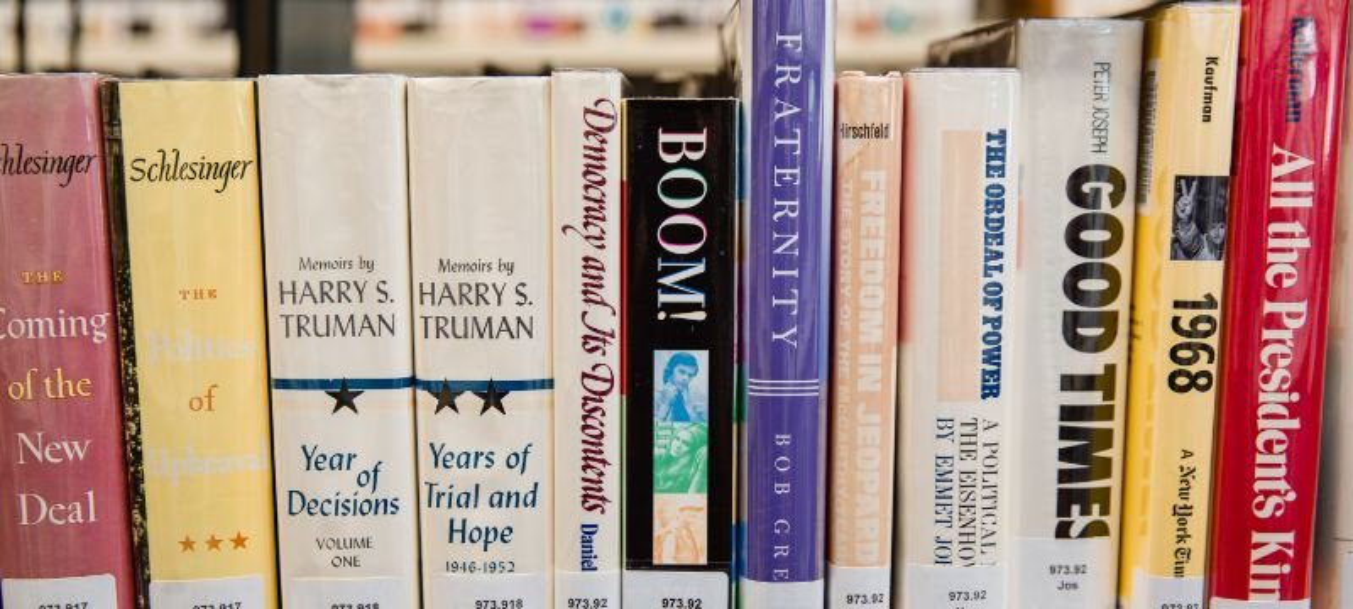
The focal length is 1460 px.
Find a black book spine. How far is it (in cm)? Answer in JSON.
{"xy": [680, 334], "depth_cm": 63.5}
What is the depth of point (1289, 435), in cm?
63.7
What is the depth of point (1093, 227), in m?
0.643
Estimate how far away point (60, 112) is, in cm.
62.2
